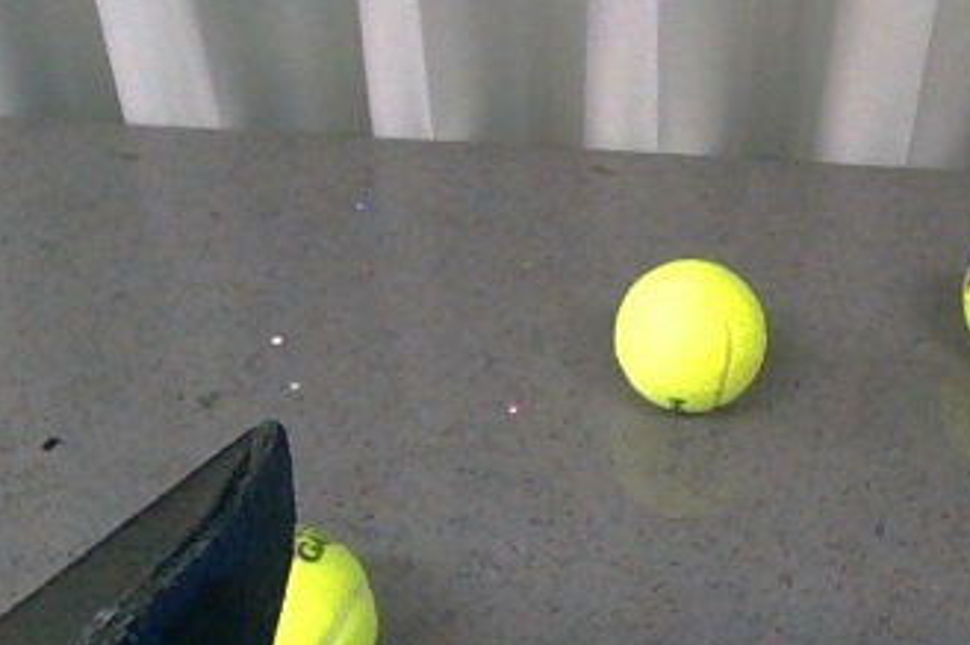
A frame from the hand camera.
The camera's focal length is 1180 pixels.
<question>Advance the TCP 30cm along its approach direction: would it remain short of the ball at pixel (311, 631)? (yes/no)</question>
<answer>No</answer>
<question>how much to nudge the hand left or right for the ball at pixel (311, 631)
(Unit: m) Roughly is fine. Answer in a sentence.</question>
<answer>The horizontal offset in the image from the tool tip to the ball at pixel (311, 631) is 0.12m left.</answer>
